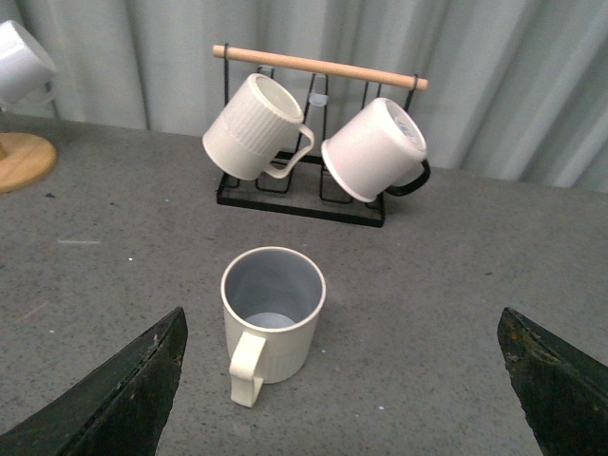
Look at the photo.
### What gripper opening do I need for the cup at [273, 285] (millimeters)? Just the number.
70

